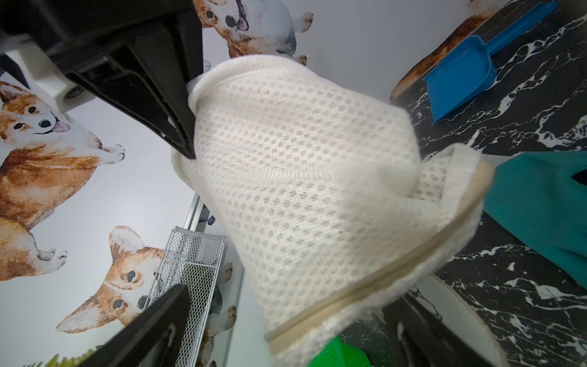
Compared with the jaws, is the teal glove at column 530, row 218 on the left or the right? The answer is right.
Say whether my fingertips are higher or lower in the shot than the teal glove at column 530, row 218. The fingertips are lower in the shot.
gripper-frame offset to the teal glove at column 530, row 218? Move the gripper 30.0 centimetres to the right, 6.6 centimetres down and 14.2 centimetres forward.
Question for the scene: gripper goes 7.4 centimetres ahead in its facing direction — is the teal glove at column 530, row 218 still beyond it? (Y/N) Y.
